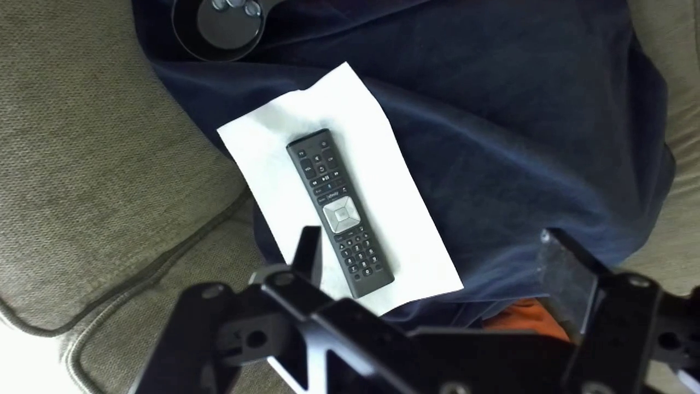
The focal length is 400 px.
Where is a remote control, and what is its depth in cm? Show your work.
Pixel: (339, 213)
Edge pixels: (306, 136), (374, 290)
Apparent size = √((374 − 306)² + (290 − 136)²) = 168 px
Actual size ≈ 19.0 cm
Distance from the camera = focal length × actual size / apparent size = 400 × 19.0 / 168 = 45.2 cm
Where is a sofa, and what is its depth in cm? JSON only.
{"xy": [109, 109], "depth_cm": 38.3}
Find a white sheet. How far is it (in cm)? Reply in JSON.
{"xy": [404, 219], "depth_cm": 44.8}
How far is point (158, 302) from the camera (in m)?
0.47
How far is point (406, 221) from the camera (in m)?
0.45
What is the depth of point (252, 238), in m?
0.55
